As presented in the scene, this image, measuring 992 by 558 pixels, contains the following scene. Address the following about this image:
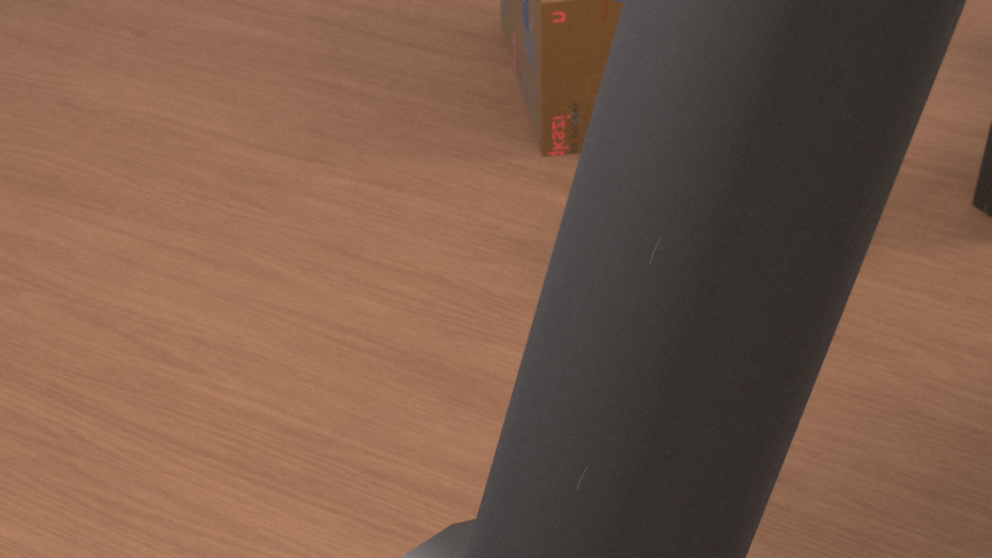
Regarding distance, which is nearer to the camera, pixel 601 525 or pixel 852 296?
pixel 601 525

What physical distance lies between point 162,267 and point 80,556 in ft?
0.632

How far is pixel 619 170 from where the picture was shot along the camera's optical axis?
0.252 meters

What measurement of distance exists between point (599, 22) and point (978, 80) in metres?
0.262

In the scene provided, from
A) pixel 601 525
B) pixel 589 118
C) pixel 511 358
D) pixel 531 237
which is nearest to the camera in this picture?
pixel 601 525

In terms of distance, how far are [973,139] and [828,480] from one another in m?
0.294

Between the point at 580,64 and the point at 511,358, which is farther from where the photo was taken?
the point at 580,64

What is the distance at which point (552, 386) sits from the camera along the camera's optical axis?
0.892ft

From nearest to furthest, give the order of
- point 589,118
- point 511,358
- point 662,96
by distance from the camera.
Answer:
point 662,96
point 511,358
point 589,118

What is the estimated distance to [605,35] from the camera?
29.10 inches

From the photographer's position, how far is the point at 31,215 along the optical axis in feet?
2.465

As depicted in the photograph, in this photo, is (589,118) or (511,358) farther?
(589,118)

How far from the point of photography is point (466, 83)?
0.850m

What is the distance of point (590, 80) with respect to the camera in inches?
29.73

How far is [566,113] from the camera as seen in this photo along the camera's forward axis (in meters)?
0.766

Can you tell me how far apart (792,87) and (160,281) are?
0.522 meters

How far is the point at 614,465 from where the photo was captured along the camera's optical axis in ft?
0.874

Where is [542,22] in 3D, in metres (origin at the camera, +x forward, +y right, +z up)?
(0.729, 0.025, 0.137)

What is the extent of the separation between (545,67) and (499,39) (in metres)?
0.155

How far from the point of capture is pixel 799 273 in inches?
9.78

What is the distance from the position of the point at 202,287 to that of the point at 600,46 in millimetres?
249

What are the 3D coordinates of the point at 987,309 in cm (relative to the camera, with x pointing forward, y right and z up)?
(66.7, 24.0, -1.5)

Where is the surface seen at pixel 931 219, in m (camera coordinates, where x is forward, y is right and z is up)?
(0.726, 0.231, 0.032)
